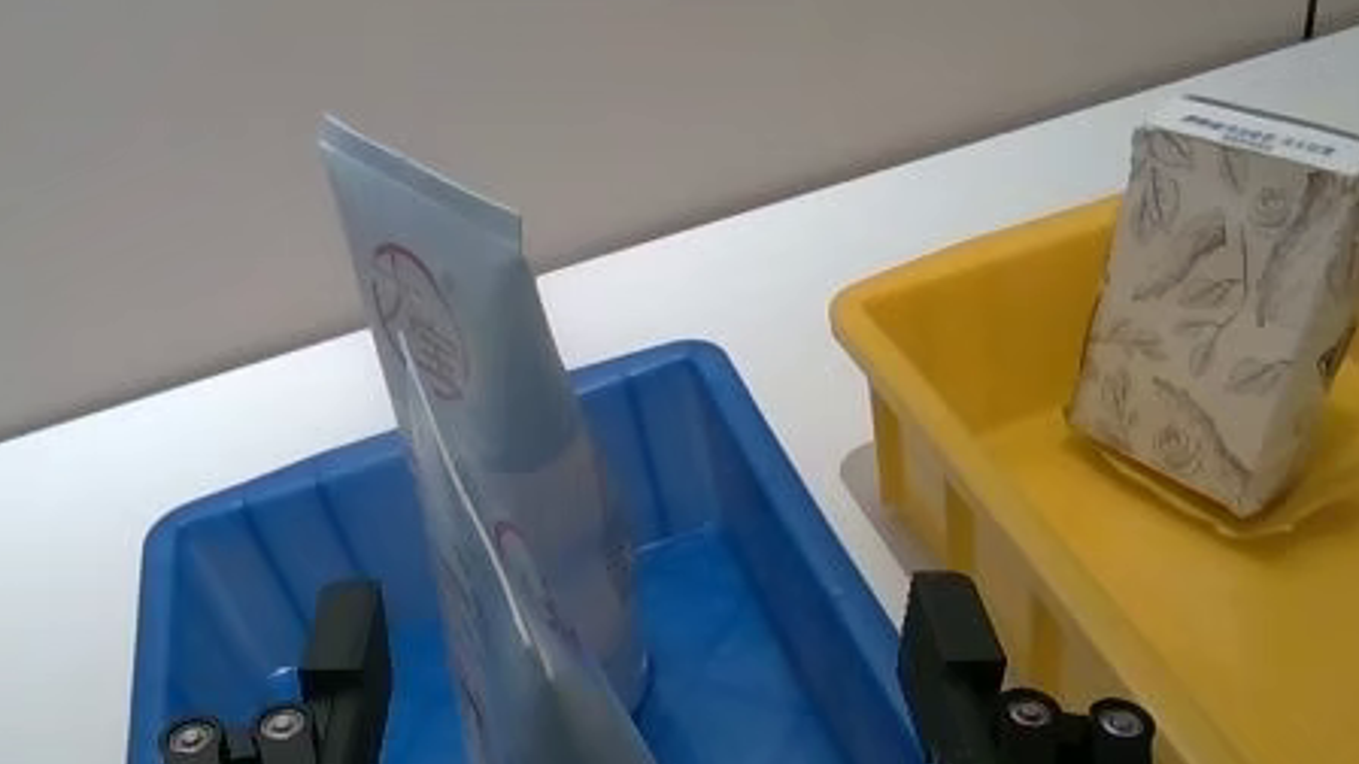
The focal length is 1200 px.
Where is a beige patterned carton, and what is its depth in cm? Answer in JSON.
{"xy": [1257, 231], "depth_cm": 30.0}
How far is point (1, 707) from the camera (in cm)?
40.0
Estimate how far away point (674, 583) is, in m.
0.38
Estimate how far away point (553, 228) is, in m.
0.54
